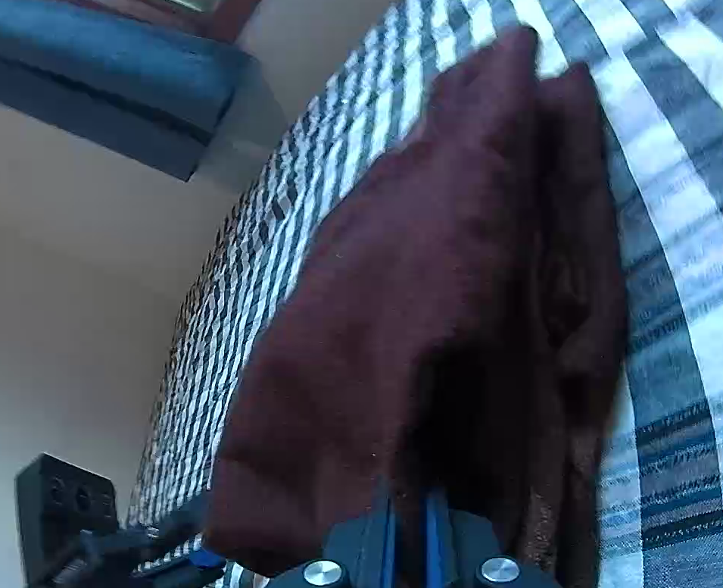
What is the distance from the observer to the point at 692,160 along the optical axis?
0.12 meters

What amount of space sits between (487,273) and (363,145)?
343 millimetres

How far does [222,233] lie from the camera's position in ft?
3.31

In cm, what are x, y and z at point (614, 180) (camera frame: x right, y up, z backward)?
(9.1, 4.5, -15.0)

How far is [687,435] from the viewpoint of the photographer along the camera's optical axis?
0.09 meters

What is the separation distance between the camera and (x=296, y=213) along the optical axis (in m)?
0.54

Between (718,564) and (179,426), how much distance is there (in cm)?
75.8

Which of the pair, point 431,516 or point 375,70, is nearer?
point 431,516

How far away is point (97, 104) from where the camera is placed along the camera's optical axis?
0.77m

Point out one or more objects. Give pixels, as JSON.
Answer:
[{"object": "maroon cloth", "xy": [407, 279]}]

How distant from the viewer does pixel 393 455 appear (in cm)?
10.8

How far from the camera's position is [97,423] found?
110.9 cm

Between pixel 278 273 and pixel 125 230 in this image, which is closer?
pixel 278 273

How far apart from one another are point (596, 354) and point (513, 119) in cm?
8.2

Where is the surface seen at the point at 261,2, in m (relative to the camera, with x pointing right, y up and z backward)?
(-0.202, 0.562, -0.747)

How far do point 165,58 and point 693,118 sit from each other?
0.89 meters

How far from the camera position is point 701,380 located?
0.305ft

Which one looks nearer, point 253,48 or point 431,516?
point 431,516
